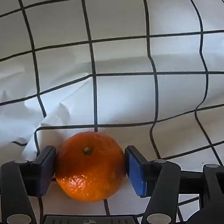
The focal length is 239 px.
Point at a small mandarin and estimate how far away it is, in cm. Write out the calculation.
Pixel: (89, 167)
Edge pixels: (56, 164), (125, 170)
Span in pixels = √((125 − 56)² + (170 − 164)²) = 69 px
Actual span ≈ 3.8 cm
Distance = focal length × actual span ÷ span in pixels = 239 × 3.8 ÷ 69 = 13.2 cm
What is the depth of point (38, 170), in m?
0.100
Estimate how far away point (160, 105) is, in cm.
17.8
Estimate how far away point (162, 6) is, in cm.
17.4
